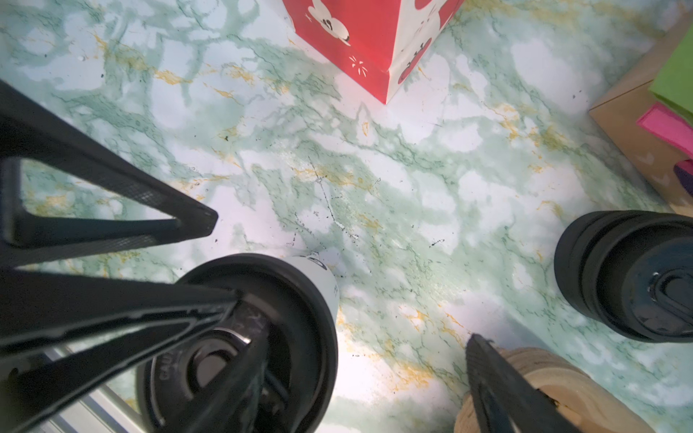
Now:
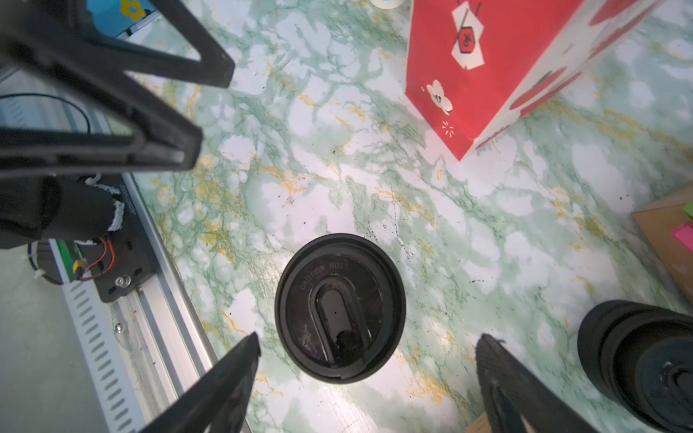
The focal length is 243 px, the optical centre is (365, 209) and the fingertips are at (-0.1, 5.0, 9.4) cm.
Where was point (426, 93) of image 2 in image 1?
[314, 22]
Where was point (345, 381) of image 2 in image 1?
out of view
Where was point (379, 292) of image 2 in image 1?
[285, 341]
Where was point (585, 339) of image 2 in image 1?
[562, 267]
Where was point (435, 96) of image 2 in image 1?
[324, 22]
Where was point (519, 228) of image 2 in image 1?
[471, 167]
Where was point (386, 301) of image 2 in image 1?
[297, 351]
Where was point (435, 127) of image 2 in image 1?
[345, 69]
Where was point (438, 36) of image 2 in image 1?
out of view
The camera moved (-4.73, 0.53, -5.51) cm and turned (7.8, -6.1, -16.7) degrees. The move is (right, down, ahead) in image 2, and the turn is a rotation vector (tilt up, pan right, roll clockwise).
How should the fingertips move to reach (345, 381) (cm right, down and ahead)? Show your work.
In image 1: out of view, so can't triangulate
Depth ~ 14.4 cm
Right of the camera ~ -1.2 cm
Down from the camera ~ 9.6 cm
Offset = (right, down, depth) - fingertips = (-1.2, 9.6, 14.4) - (-0.1, 5.0, 9.4) = (-1.1, 4.6, 5.0) cm
Between the fingers? no
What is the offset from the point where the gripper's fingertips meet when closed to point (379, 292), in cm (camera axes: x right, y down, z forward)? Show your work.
In image 1: (285, 341)
Lens distortion: small
With the camera's turn undone = (285, 341) rotated by (-7.8, 6.1, 16.7) degrees = (267, 354)
Parallax in x = 267 - 379 = -112 px
Pixels from centre = 267 - 365 = -98 px
Depth = (focal length * move right - pixels from centre * move ahead) / parallax = (243 * (-4.73) - (-98) * (-5.51)) / (-112) = (-1149.39 - 539.98) / (-112) = -1689.37 / (-112) = 15.1 cm
Right of the camera ~ 0.8 cm
Down from the camera ~ 4.8 cm
Offset = (right, down, depth) - fingertips = (0.8, 4.8, 15.1) - (-0.1, 5.0, 9.4) = (0.9, -0.2, 5.7) cm
Between the fingers? no
